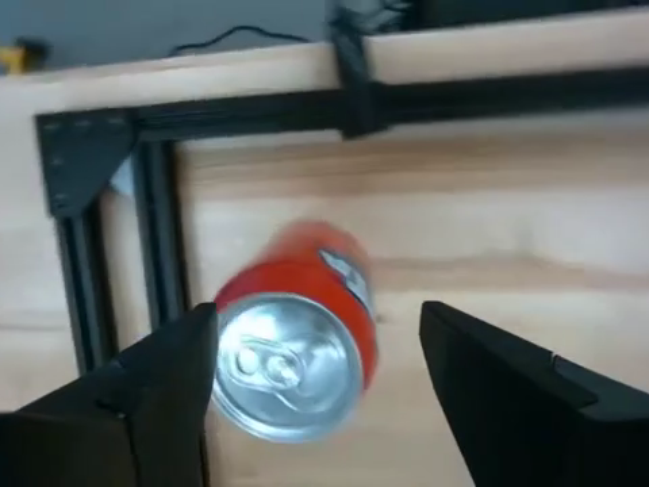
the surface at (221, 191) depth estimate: 25.9 cm
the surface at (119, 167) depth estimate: 24.0 cm
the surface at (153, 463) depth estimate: 6.4 cm
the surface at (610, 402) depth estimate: 6.3 cm
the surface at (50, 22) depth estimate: 83.2 cm
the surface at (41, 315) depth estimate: 28.6 cm
